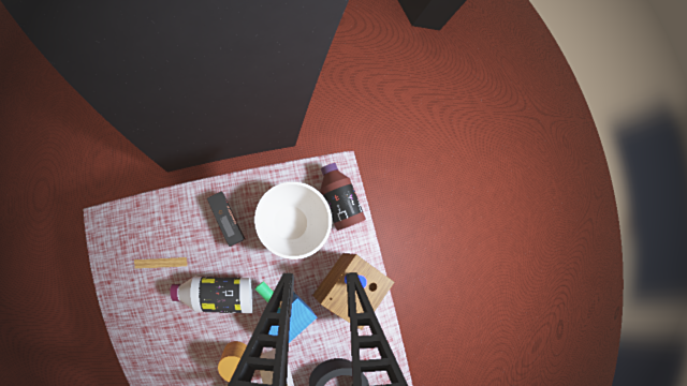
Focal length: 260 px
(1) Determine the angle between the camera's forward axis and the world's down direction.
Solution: 20°
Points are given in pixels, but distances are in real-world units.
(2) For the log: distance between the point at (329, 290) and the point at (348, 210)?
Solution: 13.6 centimeters
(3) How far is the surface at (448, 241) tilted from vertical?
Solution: 90°
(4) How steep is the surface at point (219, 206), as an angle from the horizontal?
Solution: 1°
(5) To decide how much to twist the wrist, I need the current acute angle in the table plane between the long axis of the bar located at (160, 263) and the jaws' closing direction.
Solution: 6°
